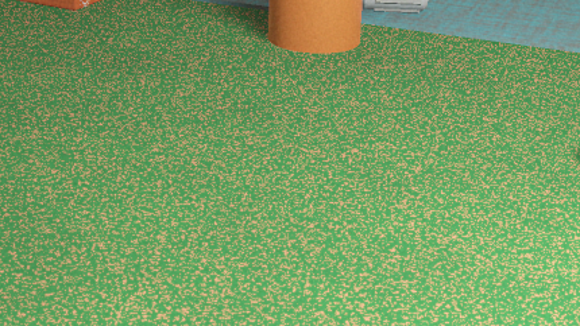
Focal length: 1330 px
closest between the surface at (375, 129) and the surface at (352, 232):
surface at (352, 232)
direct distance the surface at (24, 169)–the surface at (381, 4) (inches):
13.9
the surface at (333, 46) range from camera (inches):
32.8
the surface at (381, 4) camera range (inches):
35.9
